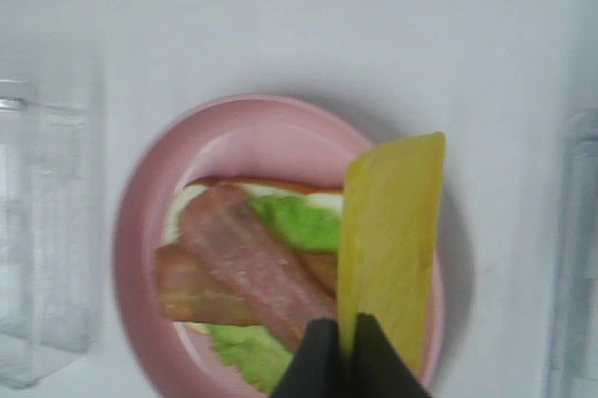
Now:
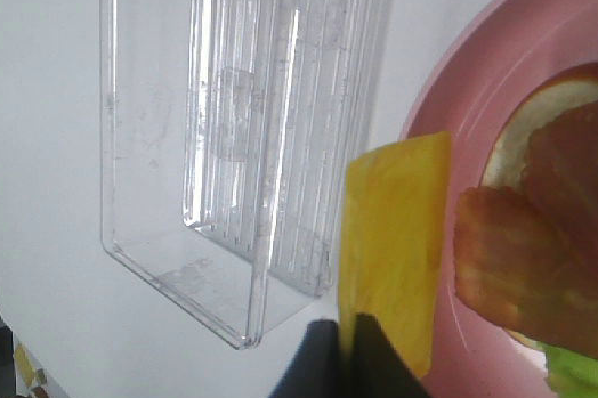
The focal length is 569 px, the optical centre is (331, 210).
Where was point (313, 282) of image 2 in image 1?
[79, 341]
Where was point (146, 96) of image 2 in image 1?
out of view
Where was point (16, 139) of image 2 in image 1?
out of view
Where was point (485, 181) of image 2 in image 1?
[164, 242]
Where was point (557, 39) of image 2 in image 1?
[187, 164]
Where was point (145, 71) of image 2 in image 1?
out of view
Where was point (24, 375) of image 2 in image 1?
out of view
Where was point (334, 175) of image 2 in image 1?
[85, 260]
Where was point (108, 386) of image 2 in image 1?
out of view
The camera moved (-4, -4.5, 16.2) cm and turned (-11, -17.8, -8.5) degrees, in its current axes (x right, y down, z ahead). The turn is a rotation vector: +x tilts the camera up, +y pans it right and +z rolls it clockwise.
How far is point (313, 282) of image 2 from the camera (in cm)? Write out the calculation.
In image 1: (79, 341)
Lens distortion: small
With the camera's turn undone = (79, 341) rotated by (11, 17.8, 8.5) degrees = (266, 201)
Shift in y = 201 - 282 = -81 px
Pixels from centre = 201 - 210 = -9 px
Depth = (focal length * move down - pixels from centre * move ahead) / shift = (569 * (-4.5) - (-9) * 16.2) / (-81) = (-2560.5 - (-145.8)) / (-81) = -2414.7 / (-81) = 29.8 cm
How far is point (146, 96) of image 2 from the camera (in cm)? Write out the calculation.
In image 1: out of view, so can't triangulate
Estimated depth: about 35.5 cm
